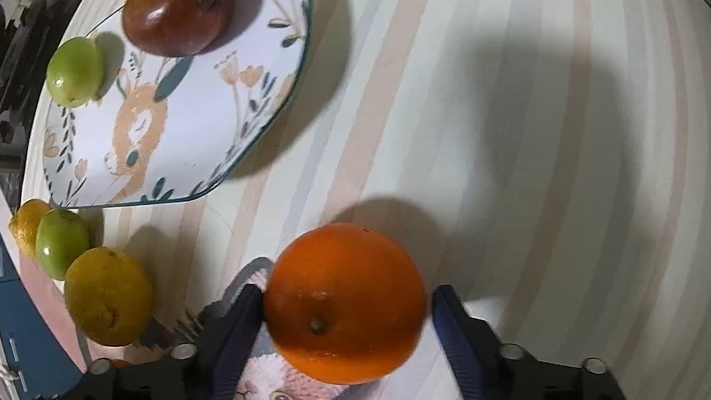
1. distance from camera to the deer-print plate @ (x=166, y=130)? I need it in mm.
The depth is 160 mm.
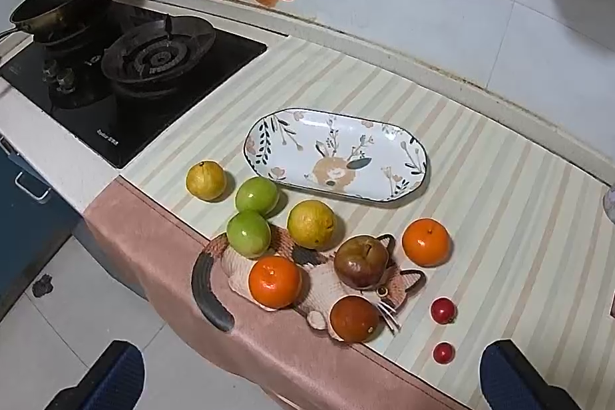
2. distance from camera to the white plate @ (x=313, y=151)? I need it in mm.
The depth is 633 mm.
